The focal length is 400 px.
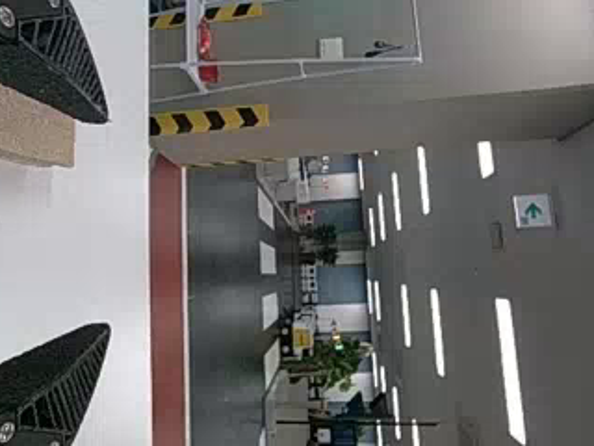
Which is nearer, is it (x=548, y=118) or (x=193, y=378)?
(x=548, y=118)

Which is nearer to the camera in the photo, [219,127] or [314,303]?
[219,127]

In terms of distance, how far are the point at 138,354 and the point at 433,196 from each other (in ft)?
20.613

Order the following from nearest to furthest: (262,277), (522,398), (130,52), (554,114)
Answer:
(130,52), (554,114), (522,398), (262,277)

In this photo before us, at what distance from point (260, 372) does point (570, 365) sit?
410.7cm

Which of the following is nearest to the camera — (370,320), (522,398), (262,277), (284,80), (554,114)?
(284,80)

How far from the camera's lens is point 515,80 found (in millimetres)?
2128

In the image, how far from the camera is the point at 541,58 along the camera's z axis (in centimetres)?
213.1

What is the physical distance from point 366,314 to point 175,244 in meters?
10.935

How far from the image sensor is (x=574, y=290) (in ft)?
9.282

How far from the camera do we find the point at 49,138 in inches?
12.16

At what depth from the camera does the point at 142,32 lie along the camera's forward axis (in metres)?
0.602

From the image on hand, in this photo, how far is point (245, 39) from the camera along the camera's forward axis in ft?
7.514

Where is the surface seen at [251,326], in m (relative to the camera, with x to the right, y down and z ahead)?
(-0.631, 1.402, 5.458)

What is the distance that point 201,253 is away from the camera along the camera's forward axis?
11.377 feet

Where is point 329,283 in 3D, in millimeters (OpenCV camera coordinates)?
(1005, 1940, 13083)

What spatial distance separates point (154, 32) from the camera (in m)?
2.335

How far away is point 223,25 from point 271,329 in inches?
230.11

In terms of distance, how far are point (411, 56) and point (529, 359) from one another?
9.060ft

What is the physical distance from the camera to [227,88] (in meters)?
2.166

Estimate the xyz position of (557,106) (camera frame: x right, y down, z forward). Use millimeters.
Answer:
(1442, -646, 2332)

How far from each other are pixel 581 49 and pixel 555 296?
1746 mm
